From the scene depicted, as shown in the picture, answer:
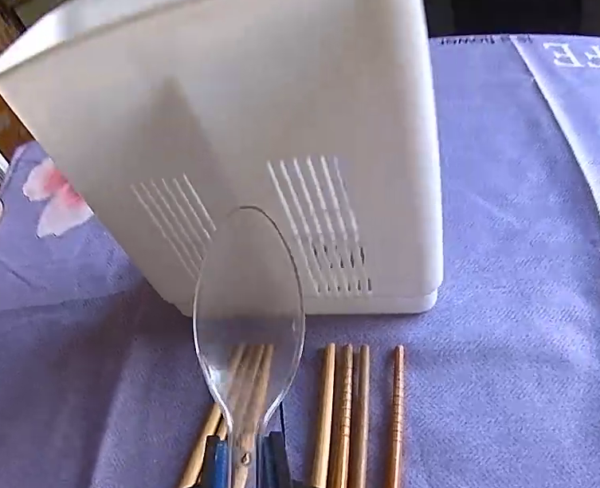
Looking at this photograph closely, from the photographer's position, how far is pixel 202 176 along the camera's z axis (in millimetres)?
165

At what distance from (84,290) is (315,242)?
0.174 meters

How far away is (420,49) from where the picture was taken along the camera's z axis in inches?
4.88

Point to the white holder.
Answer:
(264, 128)

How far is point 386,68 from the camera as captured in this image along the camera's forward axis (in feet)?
0.410

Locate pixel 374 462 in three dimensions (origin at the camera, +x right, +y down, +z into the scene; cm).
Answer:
(3.1, 8.3, 17.7)

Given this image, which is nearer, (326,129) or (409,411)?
(326,129)

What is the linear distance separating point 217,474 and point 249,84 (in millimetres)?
102

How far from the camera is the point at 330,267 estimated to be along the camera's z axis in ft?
0.649

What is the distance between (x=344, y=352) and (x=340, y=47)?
135 millimetres

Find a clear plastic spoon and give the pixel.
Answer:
(249, 296)

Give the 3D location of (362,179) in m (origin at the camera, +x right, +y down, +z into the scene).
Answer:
(0.020, -0.021, 0.158)

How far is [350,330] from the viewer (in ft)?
0.724

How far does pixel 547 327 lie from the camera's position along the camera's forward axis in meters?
0.197

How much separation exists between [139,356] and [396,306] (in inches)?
5.19

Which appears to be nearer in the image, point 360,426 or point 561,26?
point 360,426

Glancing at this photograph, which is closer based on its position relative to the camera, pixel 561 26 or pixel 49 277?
pixel 49 277

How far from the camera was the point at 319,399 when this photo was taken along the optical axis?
0.656 feet

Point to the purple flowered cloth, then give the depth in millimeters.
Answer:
(599, 367), 178 millimeters

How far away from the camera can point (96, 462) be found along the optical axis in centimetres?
20.2
